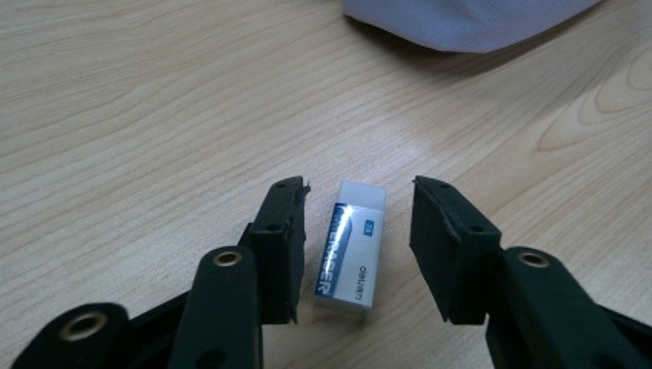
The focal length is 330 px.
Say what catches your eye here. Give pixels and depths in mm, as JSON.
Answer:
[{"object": "white eraser", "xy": [352, 245], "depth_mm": 108}]

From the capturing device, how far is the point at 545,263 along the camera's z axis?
6.5 cm

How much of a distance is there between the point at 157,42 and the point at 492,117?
0.573 ft

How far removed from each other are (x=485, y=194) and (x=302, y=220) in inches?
3.28

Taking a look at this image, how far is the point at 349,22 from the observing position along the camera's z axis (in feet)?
0.630

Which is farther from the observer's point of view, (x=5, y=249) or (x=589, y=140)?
(x=589, y=140)

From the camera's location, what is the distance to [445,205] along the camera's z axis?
8.0cm

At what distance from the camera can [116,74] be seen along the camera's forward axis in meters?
0.162

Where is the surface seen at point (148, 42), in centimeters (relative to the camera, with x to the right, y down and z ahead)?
(-9.4, -7.6, 17.6)

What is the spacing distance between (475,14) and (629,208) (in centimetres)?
9.9

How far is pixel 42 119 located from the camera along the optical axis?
145 millimetres

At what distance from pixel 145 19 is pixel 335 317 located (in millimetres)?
189

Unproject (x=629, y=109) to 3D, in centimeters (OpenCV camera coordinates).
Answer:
(14.9, -3.7, 16.3)

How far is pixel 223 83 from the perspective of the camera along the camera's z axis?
161 millimetres

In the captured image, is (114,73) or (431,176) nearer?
(431,176)

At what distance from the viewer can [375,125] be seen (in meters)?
0.151

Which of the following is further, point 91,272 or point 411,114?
point 411,114

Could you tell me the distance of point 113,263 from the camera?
0.373 feet
